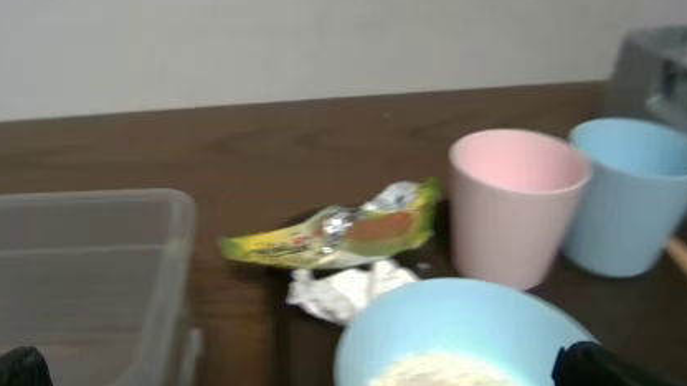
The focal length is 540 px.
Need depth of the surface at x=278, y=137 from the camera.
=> 0.538 m.
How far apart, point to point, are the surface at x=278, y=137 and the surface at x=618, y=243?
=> 0.319 m.
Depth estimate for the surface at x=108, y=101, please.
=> 0.582 m.
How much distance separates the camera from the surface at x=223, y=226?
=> 0.406 m.
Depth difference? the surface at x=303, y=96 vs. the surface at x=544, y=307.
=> 0.346 m.
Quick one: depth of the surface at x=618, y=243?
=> 0.336 m.
